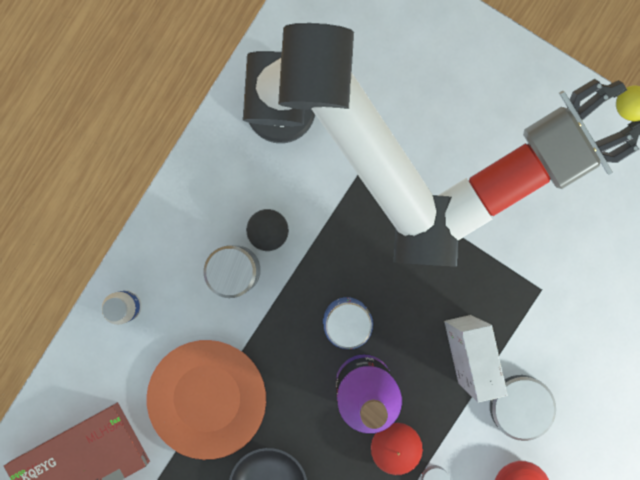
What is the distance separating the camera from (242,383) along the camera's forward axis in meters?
1.571

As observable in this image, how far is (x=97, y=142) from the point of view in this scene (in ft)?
7.906

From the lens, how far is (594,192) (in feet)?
5.185

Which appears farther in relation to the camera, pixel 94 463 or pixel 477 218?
pixel 94 463

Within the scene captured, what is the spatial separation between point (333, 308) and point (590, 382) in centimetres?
37.8

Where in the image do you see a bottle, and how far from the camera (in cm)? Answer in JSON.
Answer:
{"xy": [121, 307], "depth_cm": 148.7}

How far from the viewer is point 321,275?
5.182 feet

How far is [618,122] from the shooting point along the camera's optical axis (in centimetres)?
158.1

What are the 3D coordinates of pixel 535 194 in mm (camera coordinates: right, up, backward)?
(292, 62, -1580)

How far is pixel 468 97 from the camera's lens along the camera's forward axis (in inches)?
62.24

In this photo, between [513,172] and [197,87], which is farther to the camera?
[197,87]

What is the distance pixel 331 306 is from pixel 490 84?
375 millimetres

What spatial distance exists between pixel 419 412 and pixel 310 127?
413 mm

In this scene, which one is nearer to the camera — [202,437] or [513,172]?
[513,172]

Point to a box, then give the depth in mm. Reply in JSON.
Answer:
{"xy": [476, 358], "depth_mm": 1385}

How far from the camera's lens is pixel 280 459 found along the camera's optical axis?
5.149ft

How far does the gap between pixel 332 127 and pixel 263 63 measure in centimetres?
17.8

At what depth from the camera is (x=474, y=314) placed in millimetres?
1579

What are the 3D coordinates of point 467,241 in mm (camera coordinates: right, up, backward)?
(200, -2, -1580)
